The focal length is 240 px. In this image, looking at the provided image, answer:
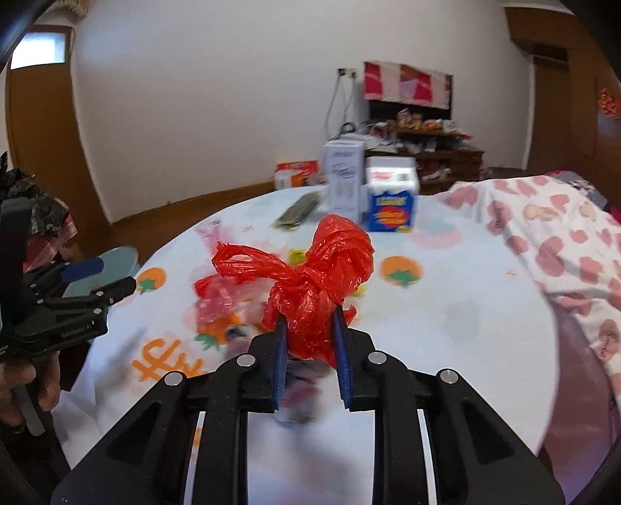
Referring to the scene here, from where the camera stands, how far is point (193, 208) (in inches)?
78.25

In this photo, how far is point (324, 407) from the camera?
161 mm

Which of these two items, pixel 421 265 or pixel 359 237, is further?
pixel 421 265

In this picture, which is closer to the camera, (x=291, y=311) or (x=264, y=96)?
(x=291, y=311)

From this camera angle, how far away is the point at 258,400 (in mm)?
63

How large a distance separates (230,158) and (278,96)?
26.54 inches

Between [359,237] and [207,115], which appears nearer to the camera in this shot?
[359,237]

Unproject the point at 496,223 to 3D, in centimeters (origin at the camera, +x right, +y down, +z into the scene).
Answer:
(60.7, -10.1, 58.8)

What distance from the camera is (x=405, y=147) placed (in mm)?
1633

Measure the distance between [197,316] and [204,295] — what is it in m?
0.03

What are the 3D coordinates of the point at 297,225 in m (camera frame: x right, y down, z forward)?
(-0.016, -0.047, 0.389)

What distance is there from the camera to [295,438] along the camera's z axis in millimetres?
139

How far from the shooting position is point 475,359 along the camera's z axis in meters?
0.17

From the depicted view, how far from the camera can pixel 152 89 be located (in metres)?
1.32

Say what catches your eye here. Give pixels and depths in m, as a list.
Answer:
- round table [465, 310]: 0.214 m
- knotted red plastic bag [322, 272]: 0.125 m

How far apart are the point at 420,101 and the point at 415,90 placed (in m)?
0.12

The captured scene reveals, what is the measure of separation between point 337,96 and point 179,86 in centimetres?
134.8

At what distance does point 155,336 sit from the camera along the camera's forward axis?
220mm
